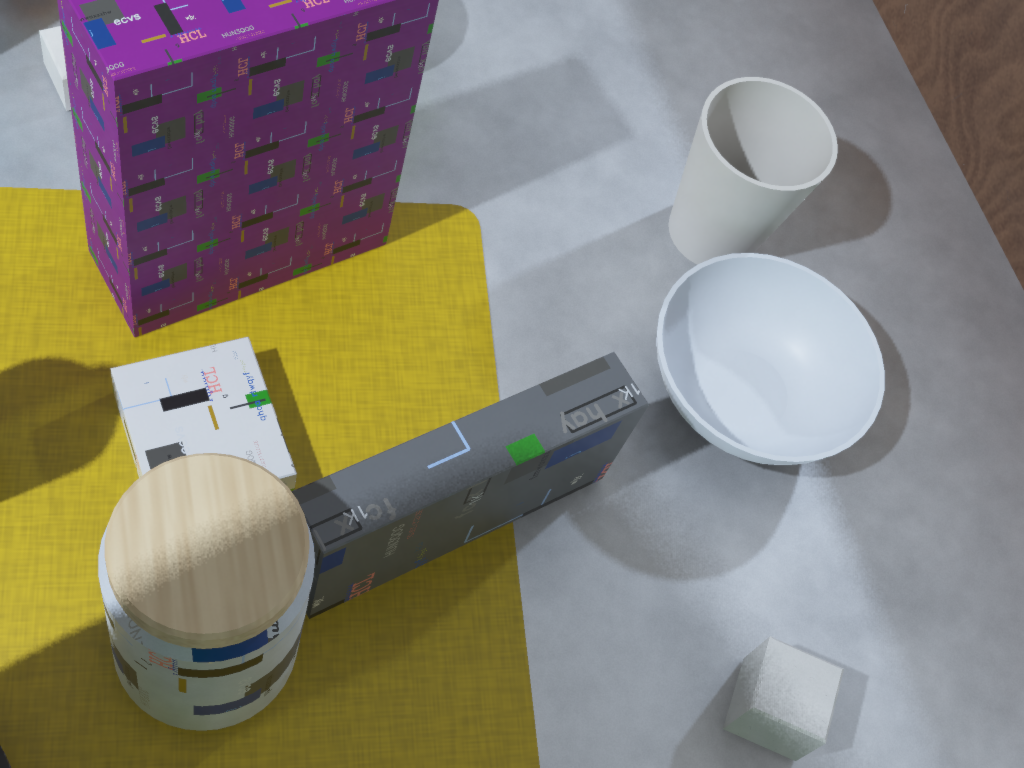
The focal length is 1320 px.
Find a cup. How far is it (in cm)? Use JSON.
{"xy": [760, 148], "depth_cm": 81.5}
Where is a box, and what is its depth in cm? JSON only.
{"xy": [465, 479], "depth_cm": 62.2}
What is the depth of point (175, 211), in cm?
64.4
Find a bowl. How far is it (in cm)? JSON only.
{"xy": [769, 359], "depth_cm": 80.0}
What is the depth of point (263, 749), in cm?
63.4
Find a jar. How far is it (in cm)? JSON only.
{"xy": [205, 589], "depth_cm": 52.6}
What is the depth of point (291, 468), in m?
0.677
